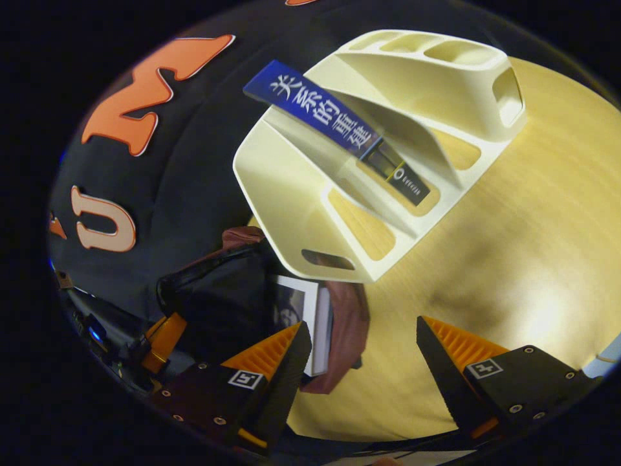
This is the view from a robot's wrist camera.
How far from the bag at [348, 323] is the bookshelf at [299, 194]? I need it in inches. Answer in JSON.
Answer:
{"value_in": 9.5}
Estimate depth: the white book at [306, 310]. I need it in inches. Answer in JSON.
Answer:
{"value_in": 10.7}
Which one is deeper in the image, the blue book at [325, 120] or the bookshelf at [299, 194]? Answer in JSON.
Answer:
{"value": "bookshelf"}
